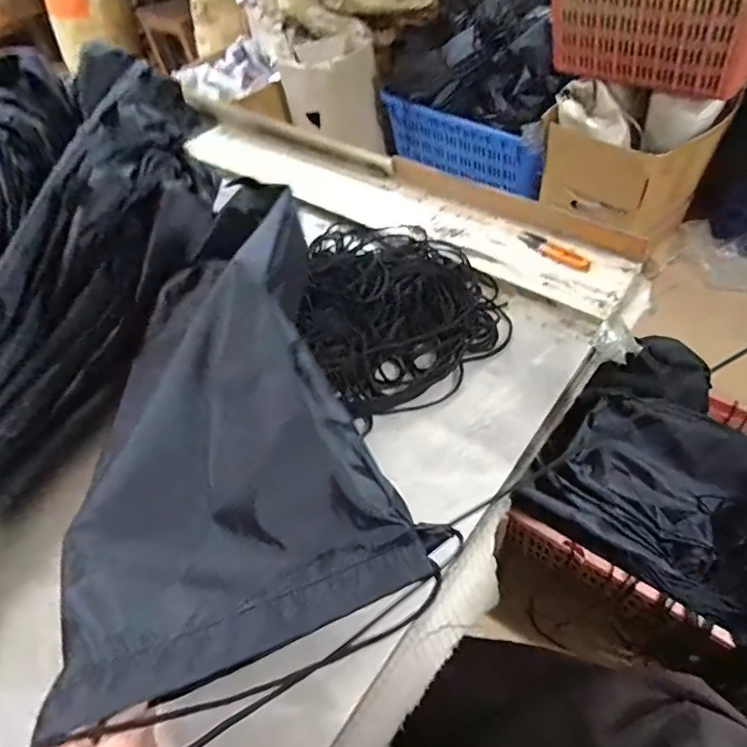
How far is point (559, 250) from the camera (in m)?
0.620
